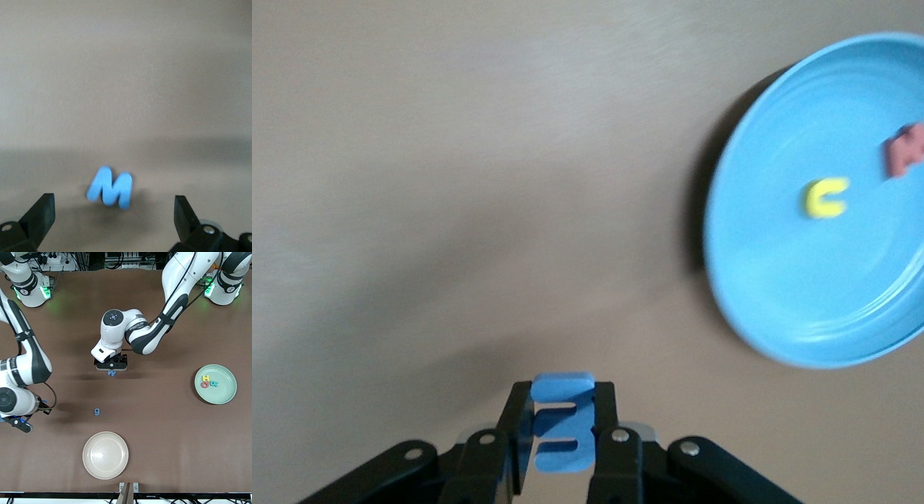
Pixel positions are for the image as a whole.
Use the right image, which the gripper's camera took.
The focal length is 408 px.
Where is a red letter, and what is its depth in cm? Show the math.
Pixel: (905, 151)
Endpoints: (903, 127), (903, 174)
Size in the image = 174 - 127 = 47 px
True size ≈ 2.9 cm
Depth = focal length * true size / size in the image = 408 * 2.9 / 47 = 25.2 cm
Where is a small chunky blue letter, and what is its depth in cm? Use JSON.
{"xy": [564, 423], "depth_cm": 14.6}
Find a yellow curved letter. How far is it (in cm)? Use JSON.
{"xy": [816, 197], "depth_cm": 24.5}
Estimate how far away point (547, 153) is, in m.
0.223
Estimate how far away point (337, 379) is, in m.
0.232
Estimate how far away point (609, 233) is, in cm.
23.9
